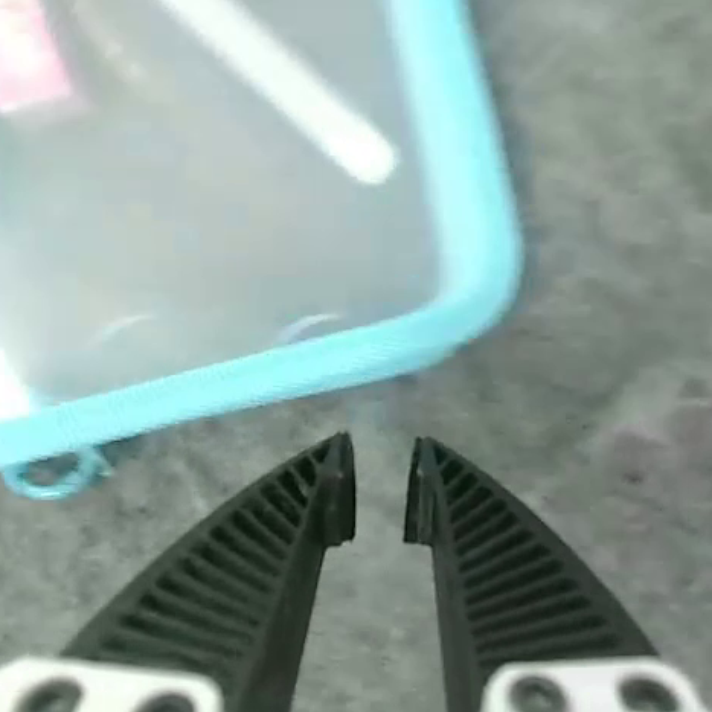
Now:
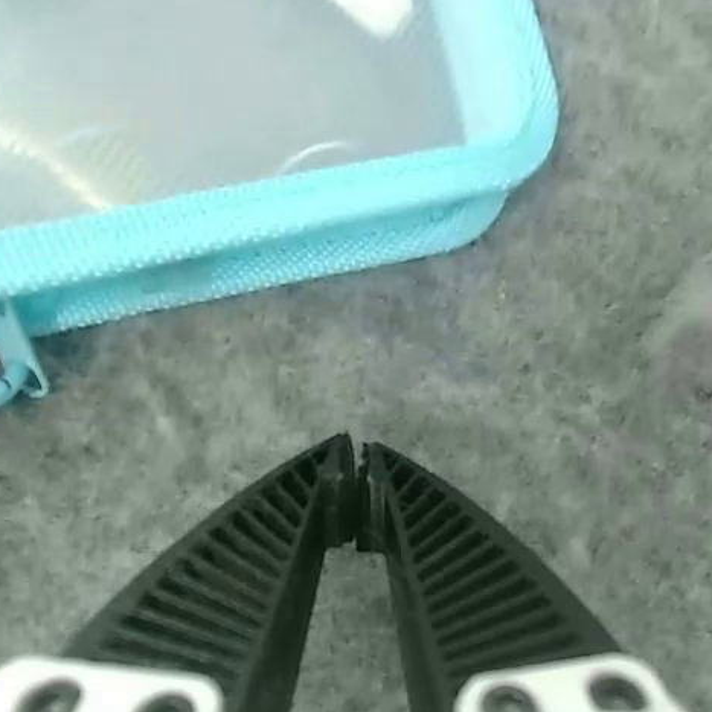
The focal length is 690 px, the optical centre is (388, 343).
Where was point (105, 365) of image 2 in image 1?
[153, 451]
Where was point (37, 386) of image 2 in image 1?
[104, 470]
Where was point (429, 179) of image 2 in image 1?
[400, 341]
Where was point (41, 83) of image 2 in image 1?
[91, 216]
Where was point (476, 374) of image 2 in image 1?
hidden
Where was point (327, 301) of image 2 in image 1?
[325, 398]
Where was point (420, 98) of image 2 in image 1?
[410, 220]
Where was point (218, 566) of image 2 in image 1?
on the gripper
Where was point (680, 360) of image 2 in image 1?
[618, 449]
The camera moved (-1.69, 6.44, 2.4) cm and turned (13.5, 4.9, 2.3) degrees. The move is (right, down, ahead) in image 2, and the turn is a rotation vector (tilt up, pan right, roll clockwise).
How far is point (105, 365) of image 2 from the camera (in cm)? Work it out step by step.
Match in image 1: (153, 451)
Lens distortion: small
Without the rotation = (153, 451) rotated by (-13.5, -4.9, -2.3) degrees = (73, 647)
Disparity in y = 647 - 365 = 282 px
Pixels from centre = 647 - 343 = 304 px
Depth = (focal length * move down - pixels from centre * move ahead) / disparity = (690 * 6.44 - 304 * 2.4) / 282 = (4443.6 - 729.6) / 282 = 3714 / 282 = 13.2 cm
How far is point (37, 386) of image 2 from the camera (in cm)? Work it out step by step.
Match in image 1: (104, 470)
Lens distortion: small
Without the rotation = (104, 470) rotated by (-13.5, -4.9, -2.3) degrees = (15, 673)
Disparity in y = 673 - 386 = 287 px
Pixels from centre = 673 - 343 = 330 px
Depth = (focal length * move down - pixels from centre * move ahead) / disparity = (690 * 6.44 - 330 * 2.4) / 287 = (4443.6 - 792) / 287 = 3651.6 / 287 = 12.7 cm
